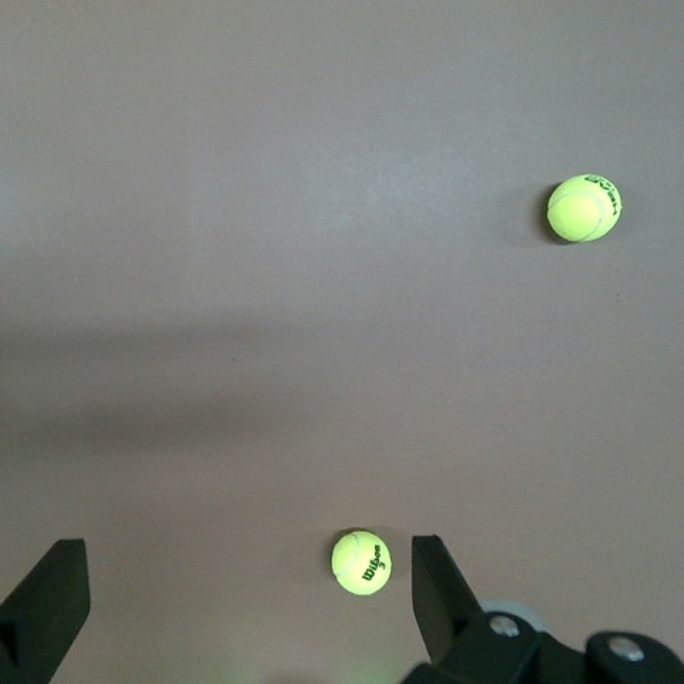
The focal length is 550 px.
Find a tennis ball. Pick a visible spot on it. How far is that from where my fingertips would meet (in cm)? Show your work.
Where the fingertips would meet: at (250, 545), depth ≈ 16.4 cm
Tennis ball: at (586, 205), depth ≈ 54.1 cm
Ahead = object depth − fingertip depth = 54.1 − 16.4 = 37.7 cm
Right of the fingertips ≈ 30.7 cm
Down from the fingertips ≈ -19.7 cm
Straight-line distance = √(ahead² + right² + down²) = √(37.7² + 30.7² + (-19.7)²) = 52.5 cm
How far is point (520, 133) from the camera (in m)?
0.582
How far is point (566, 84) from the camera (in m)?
0.572
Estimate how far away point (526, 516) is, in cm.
65.8
